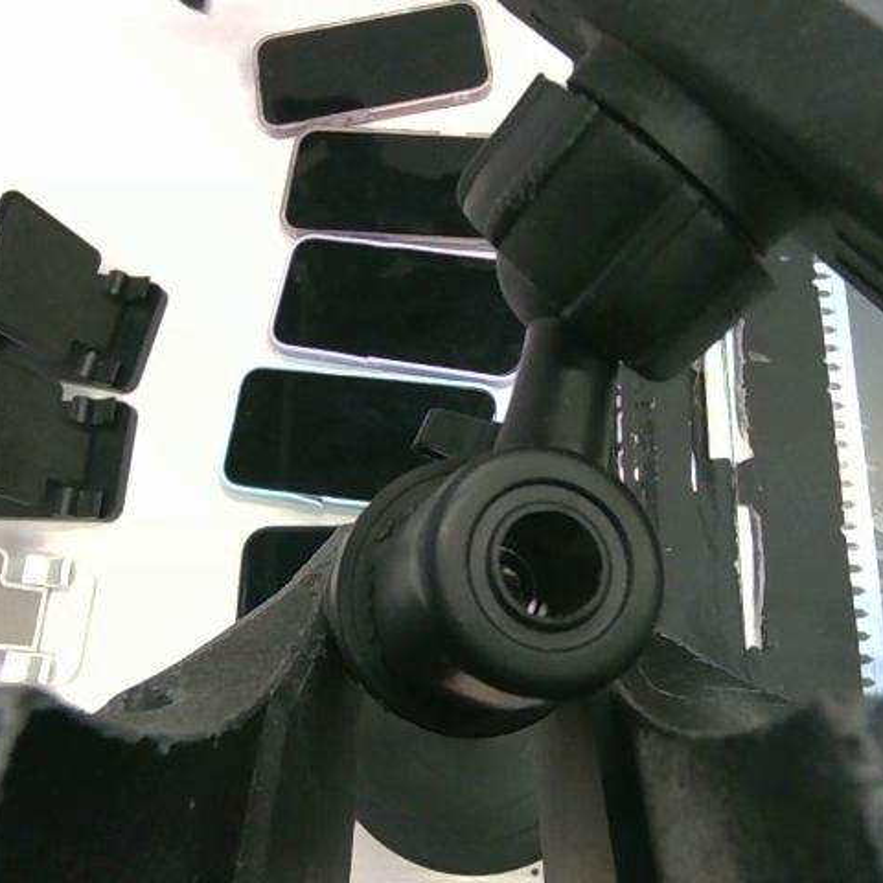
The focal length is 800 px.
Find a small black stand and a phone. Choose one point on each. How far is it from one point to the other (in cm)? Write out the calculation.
Small black stand: pixel (24, 449), depth ≈ 40.2 cm
Phone: pixel (398, 63), depth ≈ 50.7 cm
Gap in the image plane ≈ 30.6 cm
Depth gap = 50.7 - 40.2 = 10.5 cm
Distance = sqrt(gap in the image plane^2 + depth gap^2) = sqrt(30.6^2 + 10.5^2) = 32.4 cm
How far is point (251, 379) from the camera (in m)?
0.448
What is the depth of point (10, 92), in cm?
53.9
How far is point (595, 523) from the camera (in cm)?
7.3
